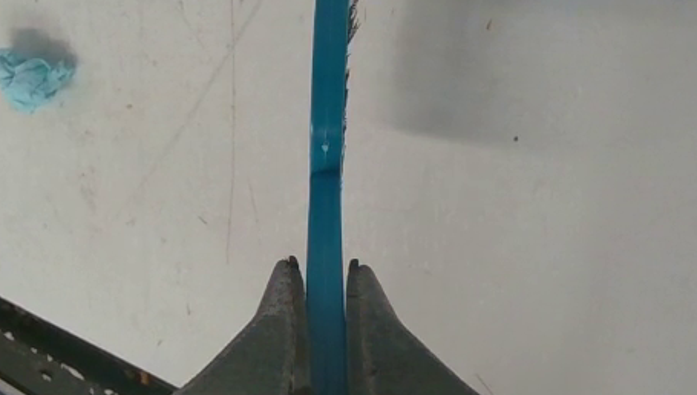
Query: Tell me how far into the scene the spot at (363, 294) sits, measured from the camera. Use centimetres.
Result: 11.8 centimetres or so.
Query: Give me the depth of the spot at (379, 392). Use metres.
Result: Somewhere near 0.078 metres.
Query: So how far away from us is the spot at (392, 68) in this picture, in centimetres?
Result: Roughly 27.4 centimetres from the viewpoint.
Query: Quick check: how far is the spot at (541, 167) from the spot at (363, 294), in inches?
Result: I get 6.0 inches.
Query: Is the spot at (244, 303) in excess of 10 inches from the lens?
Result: yes
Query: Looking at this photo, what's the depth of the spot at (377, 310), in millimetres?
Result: Close to 110 millimetres.
